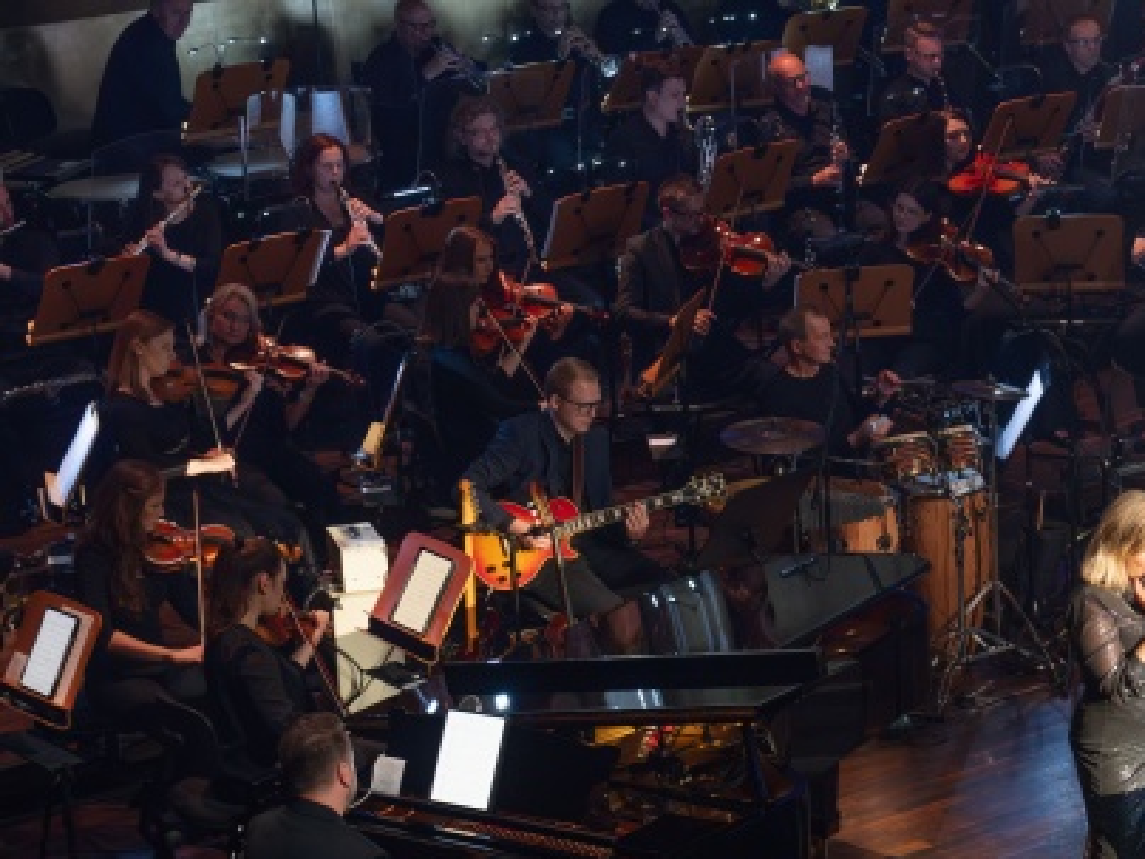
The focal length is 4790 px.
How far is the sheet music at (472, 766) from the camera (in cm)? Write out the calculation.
Endpoints: (477, 712), (457, 808)
Physical size ≈ 24.1 cm
Size in pixels = √((477 − 457)² + (808 − 712)²) = 98 px
Depth = focal length × physical size ÷ size in pixels = 4790 × 24.1 ÷ 98 = 1177.9 cm
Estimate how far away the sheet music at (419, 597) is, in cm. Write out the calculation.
Endpoints: (438, 554), (405, 629)
Physical size ≈ 26.7 cm
Size in pixels = √((438 − 405)² + (629 − 554)²) = 82 px
Depth = focal length × physical size ÷ size in pixels = 4790 × 26.7 ÷ 82 = 1559.7 cm
